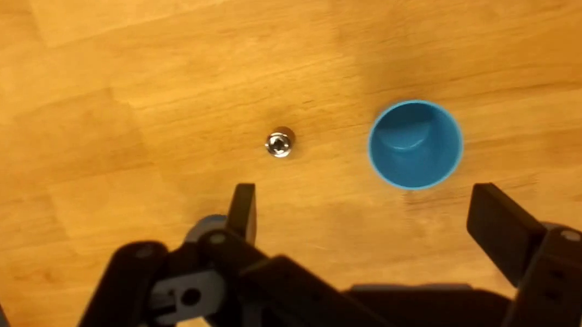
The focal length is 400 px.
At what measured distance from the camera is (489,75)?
0.384 m

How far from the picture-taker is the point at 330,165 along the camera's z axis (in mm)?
440

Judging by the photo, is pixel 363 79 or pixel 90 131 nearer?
pixel 363 79

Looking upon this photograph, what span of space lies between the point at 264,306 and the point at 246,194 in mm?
60

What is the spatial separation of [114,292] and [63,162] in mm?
477

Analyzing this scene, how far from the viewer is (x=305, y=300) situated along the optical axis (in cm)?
8.4

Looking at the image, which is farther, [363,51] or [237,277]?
[363,51]

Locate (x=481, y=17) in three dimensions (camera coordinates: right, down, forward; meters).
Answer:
(0.178, -0.137, 0.371)

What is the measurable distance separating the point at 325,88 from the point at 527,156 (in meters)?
0.215

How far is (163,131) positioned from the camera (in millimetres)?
463

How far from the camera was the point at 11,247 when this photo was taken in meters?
0.556

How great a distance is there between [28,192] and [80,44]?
21.6 cm

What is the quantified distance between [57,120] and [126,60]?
123 mm

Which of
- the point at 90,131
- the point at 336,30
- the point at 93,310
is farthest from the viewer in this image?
the point at 90,131

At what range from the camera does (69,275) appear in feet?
1.815

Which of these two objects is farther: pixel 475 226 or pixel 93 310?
pixel 475 226

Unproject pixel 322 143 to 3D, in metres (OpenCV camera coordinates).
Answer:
(0.034, -0.021, 0.434)

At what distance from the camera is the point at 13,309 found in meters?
0.591

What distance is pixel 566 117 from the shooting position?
0.384 metres

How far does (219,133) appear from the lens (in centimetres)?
45.2

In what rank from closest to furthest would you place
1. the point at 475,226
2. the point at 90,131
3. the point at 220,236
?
the point at 220,236 < the point at 475,226 < the point at 90,131

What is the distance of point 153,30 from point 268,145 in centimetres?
17.7

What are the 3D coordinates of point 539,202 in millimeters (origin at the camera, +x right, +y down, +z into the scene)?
(257, 40, 412)
